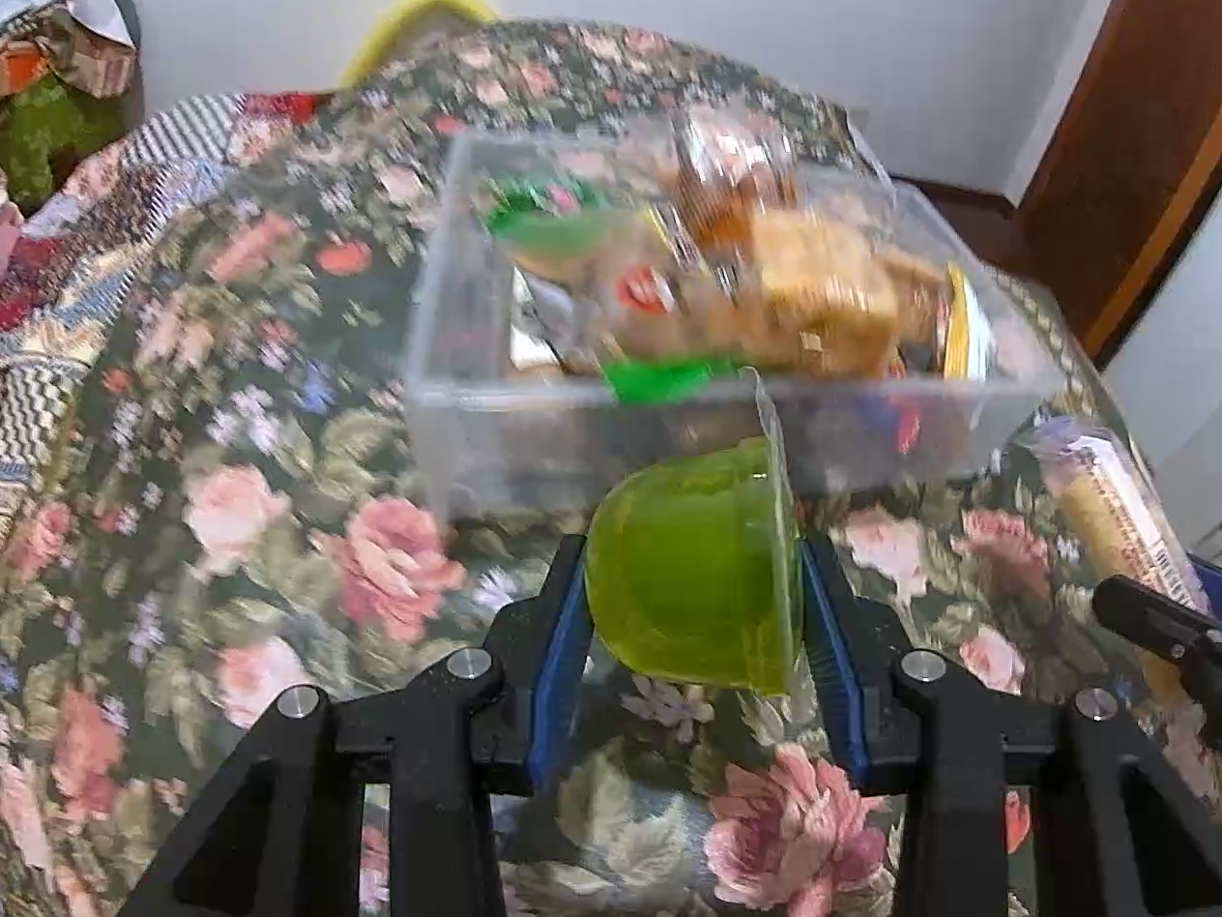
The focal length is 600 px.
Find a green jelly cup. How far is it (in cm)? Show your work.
Position in the image: (690, 570)
Edge pixels: (585, 550), (796, 537)
Size in pixels = √((796 - 585)² + (550 - 537)²) = 211 px
Physical size ≈ 3.9 cm
Depth = focal length · physical size / size in pixels = 600 · 3.9 / 211 = 11.1 cm
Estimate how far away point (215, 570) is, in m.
0.147
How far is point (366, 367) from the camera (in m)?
0.229
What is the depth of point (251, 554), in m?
0.157
